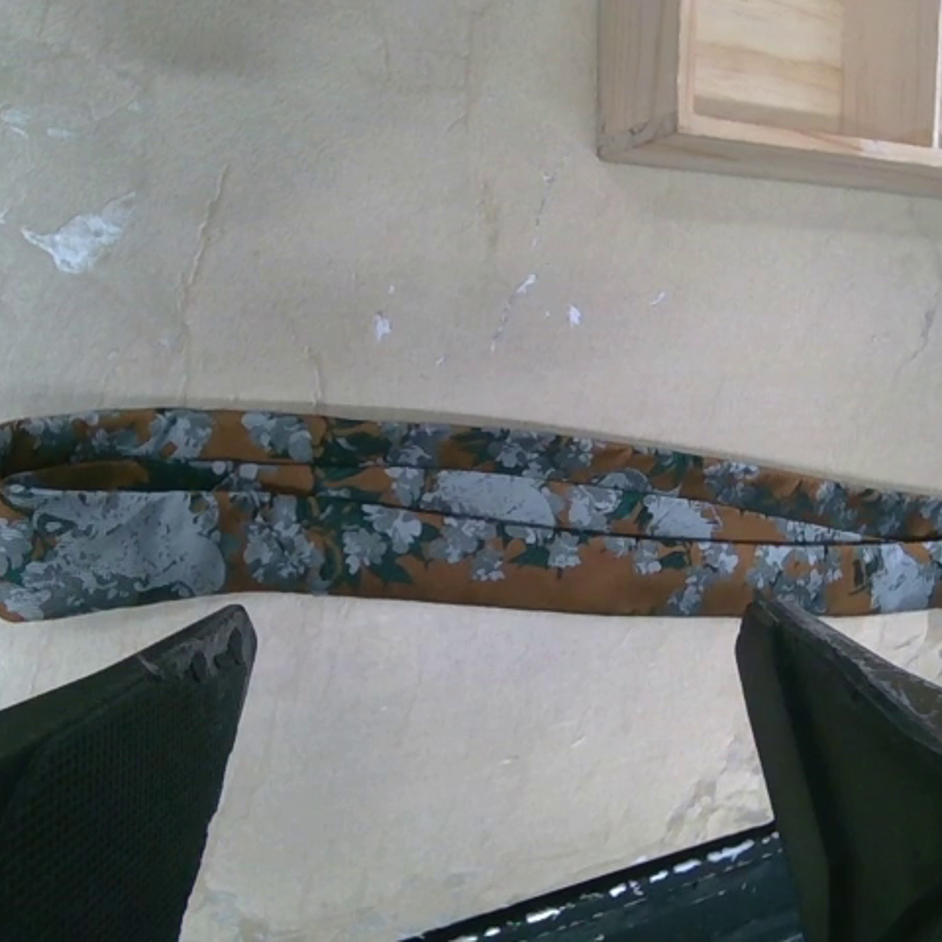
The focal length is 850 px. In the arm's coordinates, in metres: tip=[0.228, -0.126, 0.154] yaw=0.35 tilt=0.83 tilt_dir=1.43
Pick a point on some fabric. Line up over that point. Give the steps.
Fabric: at (154, 505)
Spot straight below the gripper: (337, 511)
Error right in the picture ≈ -0.053 m
Error up in the picture ≈ 0.009 m
Picture right, in the arm's axes = (cos(yaw), sin(yaw)) = (cos(0.35), sin(0.35)) = (0.939, 0.343)
Picture up, in the arm's axes = (-sin(yaw), cos(yaw)) = (-0.343, 0.939)
Move = error right · picture right + error up · picture up = -0.053 · (0.939, 0.343) + 0.009 · (-0.343, 0.939) = (-0.053, -0.010) m
Goal = tip + move = (0.228, -0.126) + (-0.053, -0.010) = (0.175, -0.136) m
Length of the move = √((-0.053)² + (-0.010)²) = 0.054 m
Lined up before moving (within 0.02 m)? 0.054 ≥ 0.02, so no
